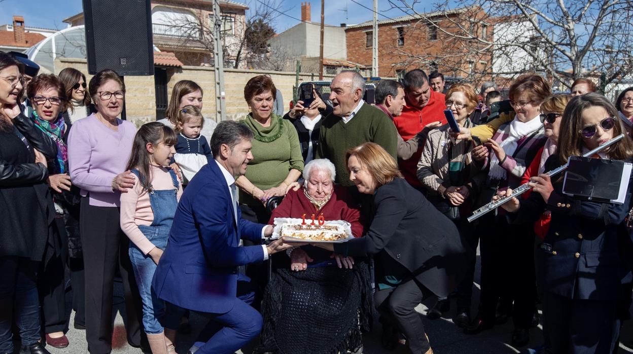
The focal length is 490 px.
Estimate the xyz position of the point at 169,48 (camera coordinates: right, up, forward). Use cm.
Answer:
(-938, 815, 3127)

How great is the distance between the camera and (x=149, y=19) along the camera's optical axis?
5.52 meters

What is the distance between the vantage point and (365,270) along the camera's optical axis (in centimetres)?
355

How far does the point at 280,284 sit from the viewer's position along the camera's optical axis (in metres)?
3.47

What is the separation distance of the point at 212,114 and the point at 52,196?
48.2ft

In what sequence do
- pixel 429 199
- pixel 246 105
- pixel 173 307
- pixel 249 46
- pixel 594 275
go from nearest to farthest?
1. pixel 594 275
2. pixel 173 307
3. pixel 429 199
4. pixel 246 105
5. pixel 249 46

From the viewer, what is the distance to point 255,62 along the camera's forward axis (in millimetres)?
26797

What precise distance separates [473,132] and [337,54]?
38.5 m

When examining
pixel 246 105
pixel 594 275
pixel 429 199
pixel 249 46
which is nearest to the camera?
pixel 594 275

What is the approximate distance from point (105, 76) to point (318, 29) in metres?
38.4

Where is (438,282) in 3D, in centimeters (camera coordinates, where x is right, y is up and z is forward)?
(81, -70, 328)

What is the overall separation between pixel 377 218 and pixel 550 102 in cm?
140

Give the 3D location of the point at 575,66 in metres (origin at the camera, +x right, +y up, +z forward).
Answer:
(4.04, 1.72, 7.67)

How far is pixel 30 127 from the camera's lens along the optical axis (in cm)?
339

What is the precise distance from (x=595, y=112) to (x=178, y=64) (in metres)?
16.0

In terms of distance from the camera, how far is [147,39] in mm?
5477

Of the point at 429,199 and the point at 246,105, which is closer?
the point at 429,199

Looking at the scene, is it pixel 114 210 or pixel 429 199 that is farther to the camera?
pixel 429 199

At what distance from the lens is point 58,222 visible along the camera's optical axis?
3.81m

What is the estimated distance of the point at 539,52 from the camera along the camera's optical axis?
312 inches

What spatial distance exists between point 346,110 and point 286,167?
2.40 ft

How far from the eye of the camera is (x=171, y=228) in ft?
9.86

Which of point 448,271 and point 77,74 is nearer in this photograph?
point 448,271
